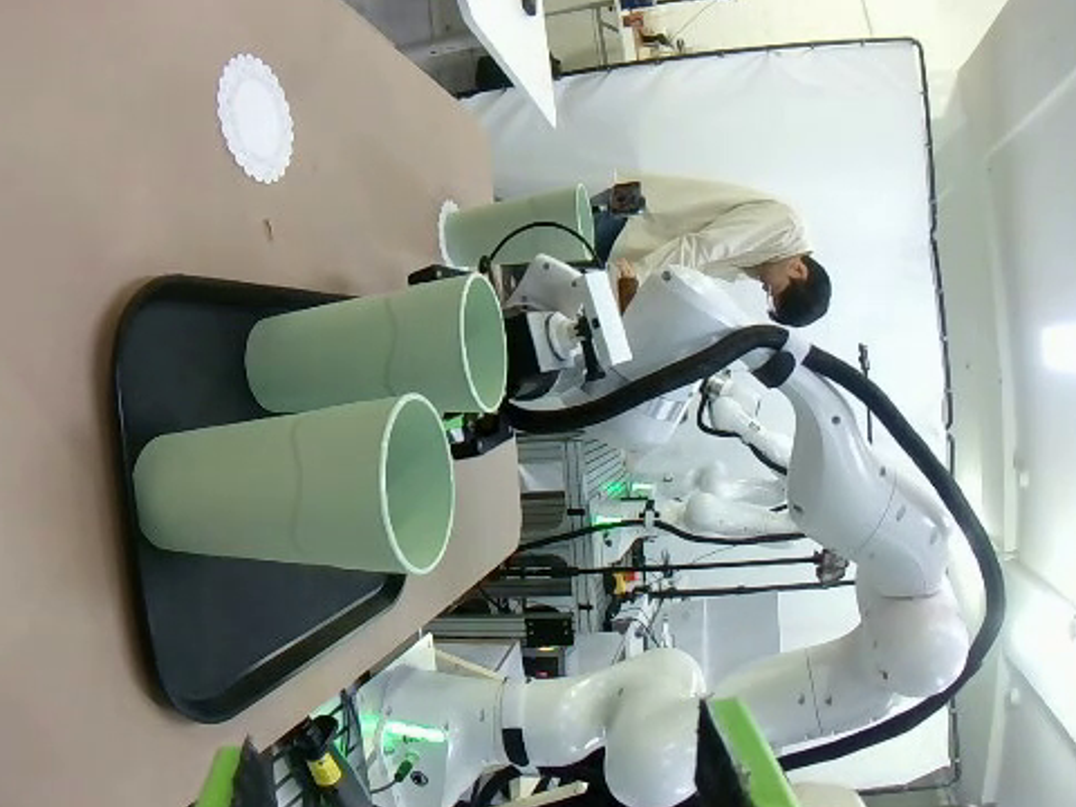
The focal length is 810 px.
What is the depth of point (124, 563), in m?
0.405
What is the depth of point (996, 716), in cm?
340.7
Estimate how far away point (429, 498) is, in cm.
42.2
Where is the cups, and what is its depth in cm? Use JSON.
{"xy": [310, 489], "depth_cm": 36.1}
